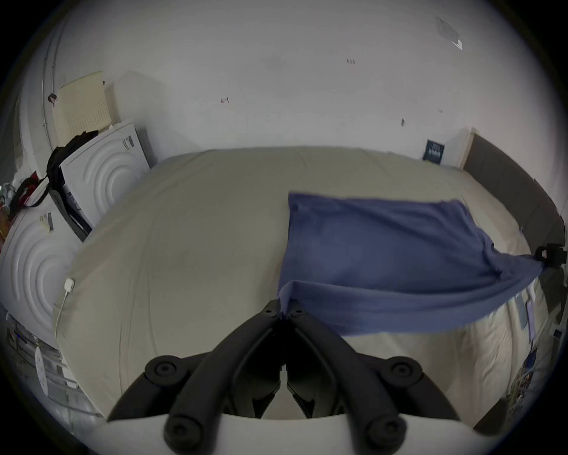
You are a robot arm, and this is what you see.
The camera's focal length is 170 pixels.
What's the distance from my viewpoint to pixel [284, 136], in centimetres? Roughly is fine. 83
What's the distance from my viewpoint to pixel [195, 151], in centimetres? Roughly is fine. 90
What's the distance from my viewpoint to pixel [175, 141], in centimetres? Roughly is fine. 85
What's the distance from my viewpoint to pixel [354, 145], in centimetres? Roughly is fine. 83
What's the distance from my viewpoint to pixel [179, 336], in centimetres? Roughly is fine. 19
What's the distance from my viewpoint to pixel [183, 322], in centimetres? Roughly is fine. 20
Report the depth value at pixel [182, 100]. Use centimetres. Roughly is fine. 67
